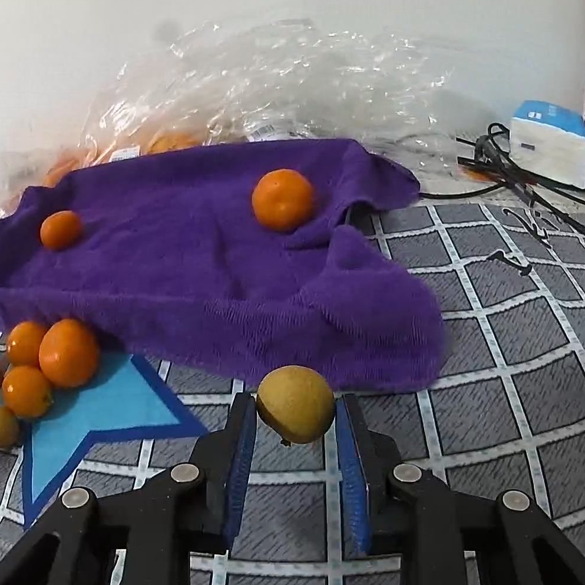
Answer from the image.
Does the width of the yellow-green fruit seen at (295,403) exceed 1 centimetre?
a) Yes b) No
Answer:
a
Compared with the purple towel seen at (200,271), which side is the white-blue box seen at (551,144) on in the image, left or right?
a) right b) left
Answer:
a
Which way, closer to the camera or farther from it, must the purple towel seen at (200,271) be carried to arrive at the yellow-green fruit seen at (295,403)?
a) closer b) farther
Answer:
a
Which direction, right or left, gets the yellow-green fruit seen at (295,403) over to the white-blue box seen at (551,144)?
a) right b) left
Answer:
a
Camera-relative depth: does the yellow-green fruit seen at (295,403) move closer or farther to get to the white-blue box seen at (551,144)?
a) farther b) closer
Answer:
a
Judging by the image, which way, down or up, should the yellow-green fruit seen at (295,403) go to reach the purple towel seen at (200,271)?
a) down b) up
Answer:
b
